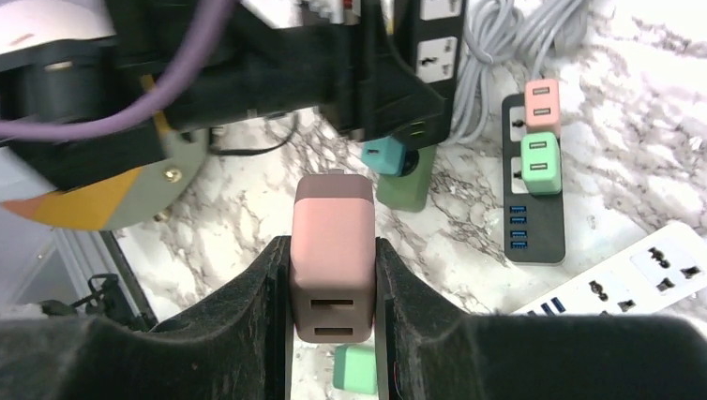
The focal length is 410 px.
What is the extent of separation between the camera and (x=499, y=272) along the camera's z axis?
387mm

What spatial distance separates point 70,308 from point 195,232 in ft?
0.58

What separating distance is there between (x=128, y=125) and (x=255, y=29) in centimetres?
8.9

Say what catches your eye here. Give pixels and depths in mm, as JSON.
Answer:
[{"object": "dusty-pink plug", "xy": [334, 280], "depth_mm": 120}, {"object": "loose mint plug", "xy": [354, 370], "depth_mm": 400}, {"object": "marble table", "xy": [232, 205], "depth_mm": 550}]

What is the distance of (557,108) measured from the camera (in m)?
0.32

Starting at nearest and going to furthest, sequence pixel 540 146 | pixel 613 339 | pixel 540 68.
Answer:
pixel 613 339 < pixel 540 146 < pixel 540 68

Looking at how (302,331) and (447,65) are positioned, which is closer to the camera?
(302,331)

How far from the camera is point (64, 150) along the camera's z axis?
0.725 feet

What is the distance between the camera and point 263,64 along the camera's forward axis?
25.4cm

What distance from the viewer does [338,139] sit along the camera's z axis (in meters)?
0.50

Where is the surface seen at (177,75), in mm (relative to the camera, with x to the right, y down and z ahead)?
(-94, -67, 215)

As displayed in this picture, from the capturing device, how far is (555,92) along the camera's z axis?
32.4cm

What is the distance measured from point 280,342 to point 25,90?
224mm

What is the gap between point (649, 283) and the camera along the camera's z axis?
31.0cm

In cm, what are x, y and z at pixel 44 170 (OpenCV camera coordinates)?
(-17.6, -1.7, 22.7)

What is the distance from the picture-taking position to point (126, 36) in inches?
7.91

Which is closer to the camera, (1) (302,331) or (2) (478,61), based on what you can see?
(1) (302,331)

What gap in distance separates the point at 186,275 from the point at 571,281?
470 millimetres
